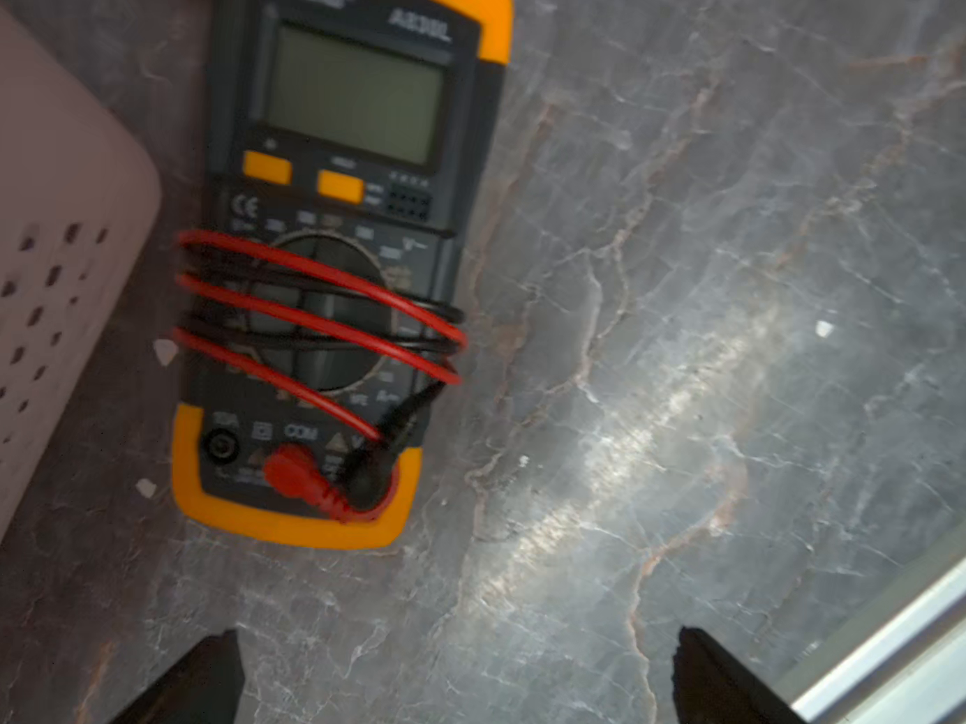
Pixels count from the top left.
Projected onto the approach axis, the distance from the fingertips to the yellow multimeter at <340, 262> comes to 2 in.
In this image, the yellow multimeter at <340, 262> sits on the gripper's left.
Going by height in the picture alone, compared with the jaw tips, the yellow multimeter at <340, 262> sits higher.
